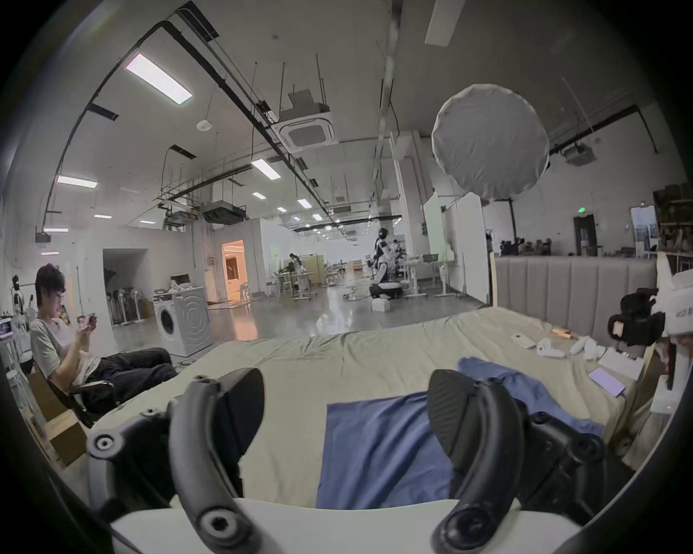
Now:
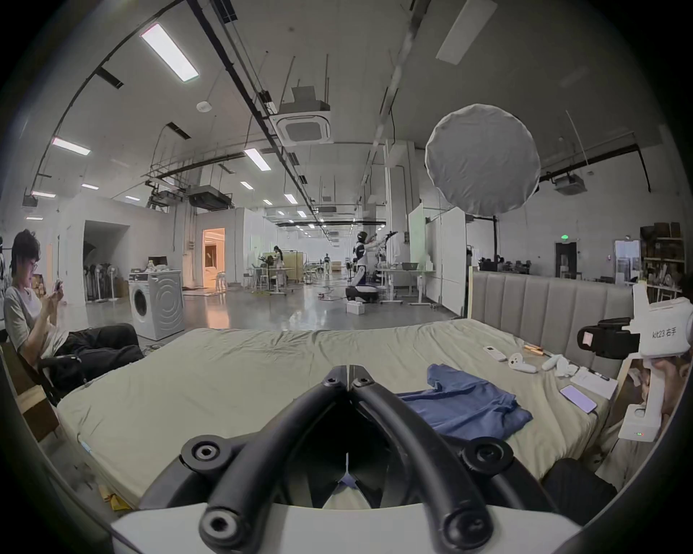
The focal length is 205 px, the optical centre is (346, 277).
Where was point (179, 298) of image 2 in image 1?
[205, 313]
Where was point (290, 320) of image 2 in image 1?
[317, 324]
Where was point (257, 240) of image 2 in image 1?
[276, 247]
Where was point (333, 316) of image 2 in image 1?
[359, 316]
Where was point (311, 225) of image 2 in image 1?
[328, 227]
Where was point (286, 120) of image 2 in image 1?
[288, 127]
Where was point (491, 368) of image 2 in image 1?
[520, 356]
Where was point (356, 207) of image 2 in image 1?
[370, 203]
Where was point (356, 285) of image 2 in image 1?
[379, 282]
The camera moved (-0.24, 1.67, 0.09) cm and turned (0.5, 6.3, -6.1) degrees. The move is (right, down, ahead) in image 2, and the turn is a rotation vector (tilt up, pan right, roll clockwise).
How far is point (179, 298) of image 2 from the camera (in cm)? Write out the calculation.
Same point in image 1: (205, 313)
Lens distortion: too large to triangulate
Depth by eye ~ 215.6 cm
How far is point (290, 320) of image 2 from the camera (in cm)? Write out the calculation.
Same point in image 1: (317, 324)
Lens distortion: small
With the camera's turn undone = (317, 324) rotated by (-0.5, -6.3, 6.1) degrees = (288, 322)
Shift in x = 288 - 290 = -2 px, too small to triangulate
Depth by eye ~ 323.9 cm
